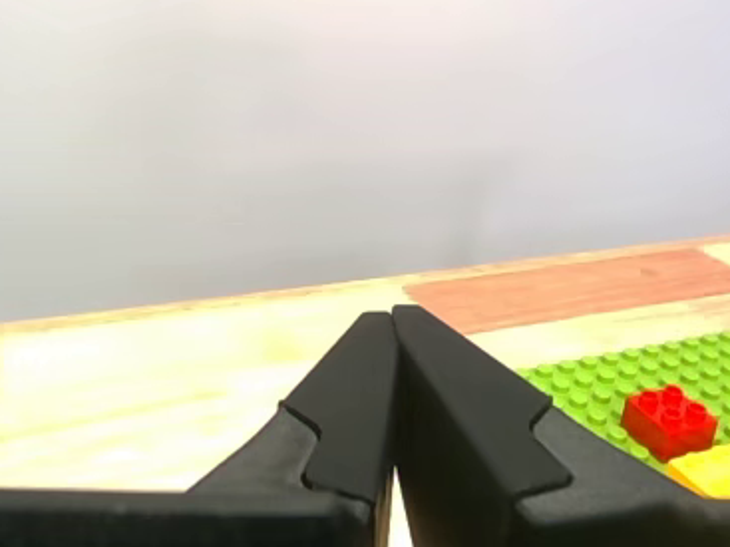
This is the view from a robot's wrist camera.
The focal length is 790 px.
Camera distance of the surface at 418,28, in centimeters? A rough figure will do.
106 cm.

Camera distance of the surface at 697,36, in centimeters? A rough figure will do.
125 cm.

Camera distance of the surface at 414,366, in centimeters? A rough figure will do.
9 cm.

Camera distance of the surface at 166,44, in centimeters? A rough figure will do.
93 cm.

Camera distance of the surface at 72,22, in centimeters? A rough figure will do.
87 cm.

Camera distance of the surface at 494,76, in centimeters? A rough figure will do.
114 cm.

What depth would a depth sensor at the camera report for the surface at 122,285, in centimeters? A rough figure will do.
103 cm.

